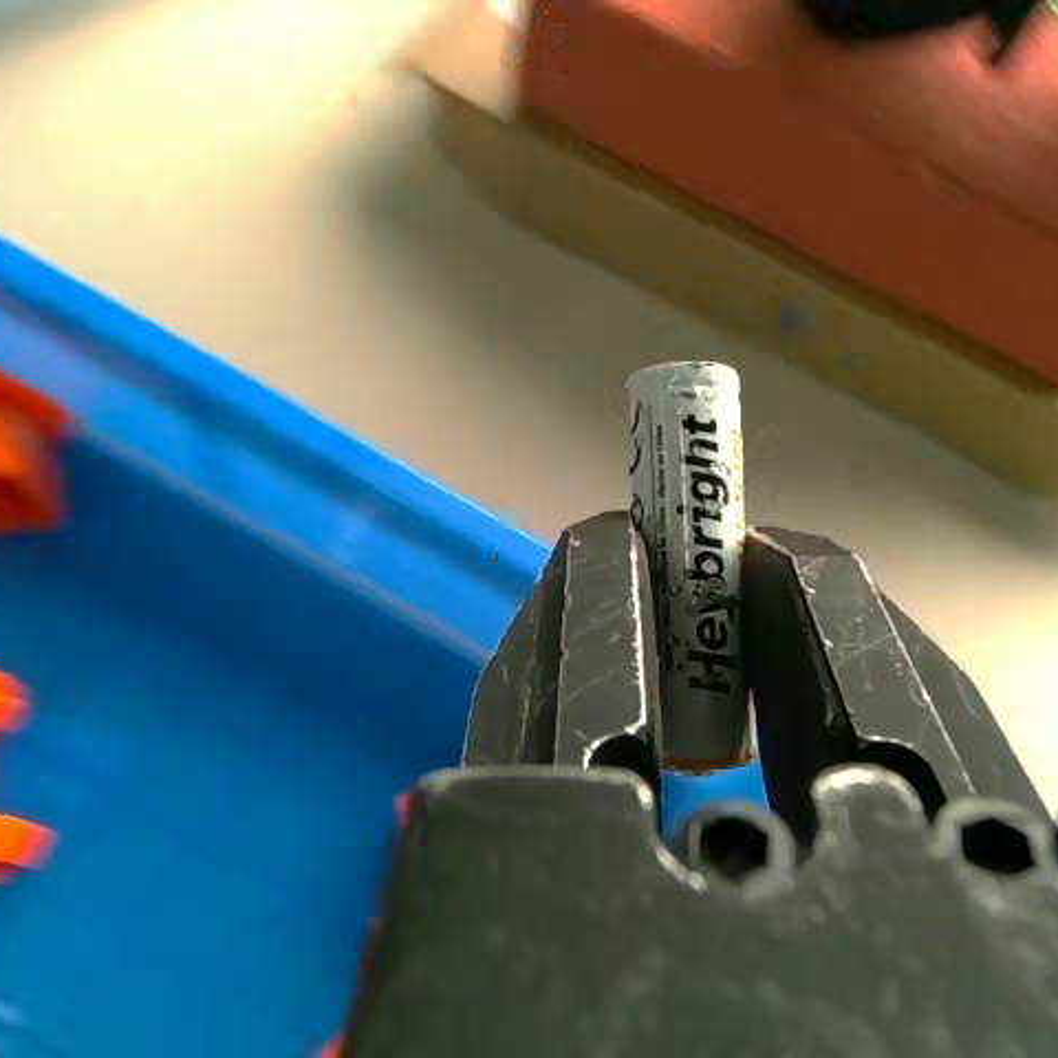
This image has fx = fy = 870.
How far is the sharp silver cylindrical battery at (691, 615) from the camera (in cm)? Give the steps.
Real span ≈ 4.7 cm
Edge pixels: (682, 362), (697, 769)
Span in the image = √((697 - 682)² + (769 - 362)²) = 407 px
Depth = focal length × real span / span in the image = 870 × 4.7 / 407 = 10.0 cm
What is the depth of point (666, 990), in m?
0.04
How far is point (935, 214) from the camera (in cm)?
24.6
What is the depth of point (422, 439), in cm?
27.3
